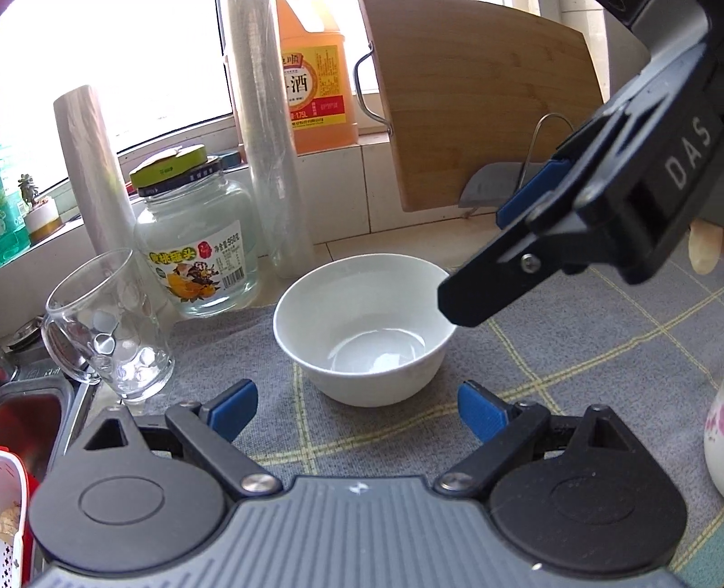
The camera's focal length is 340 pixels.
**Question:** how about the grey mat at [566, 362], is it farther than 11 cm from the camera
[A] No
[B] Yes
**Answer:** [B] Yes

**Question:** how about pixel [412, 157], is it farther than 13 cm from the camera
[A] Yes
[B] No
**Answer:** [A] Yes

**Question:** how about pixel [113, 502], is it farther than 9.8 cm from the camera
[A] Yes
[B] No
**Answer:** [B] No

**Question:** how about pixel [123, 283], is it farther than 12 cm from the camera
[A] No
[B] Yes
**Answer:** [B] Yes

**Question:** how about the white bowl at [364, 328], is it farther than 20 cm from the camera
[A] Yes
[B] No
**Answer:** [A] Yes

